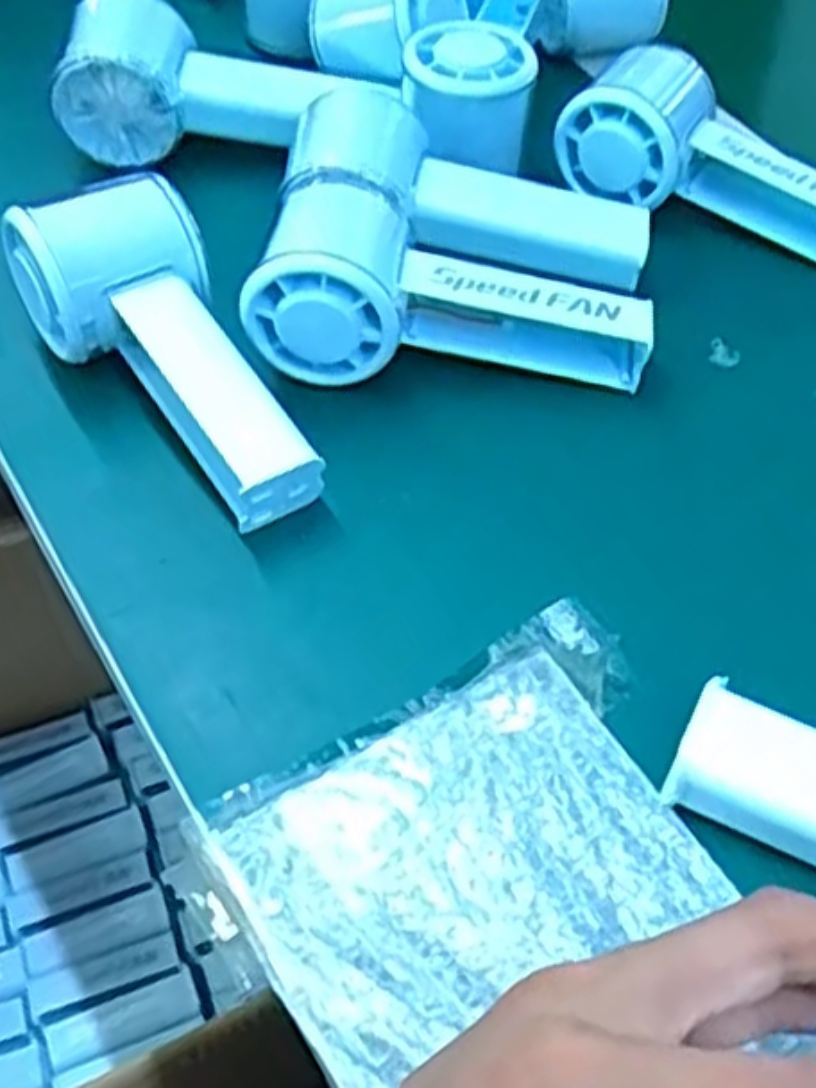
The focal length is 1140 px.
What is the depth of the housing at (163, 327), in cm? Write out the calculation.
Edges: (73, 195), (251, 531)
Real span ≈ 13.7 cm
Span in pixels = √((251 - 73)² + (531 - 195)²) = 380 px
Distance from the camera = focal length × real span / span in pixels = 1140 × 13.7 / 380 = 41.1 cm
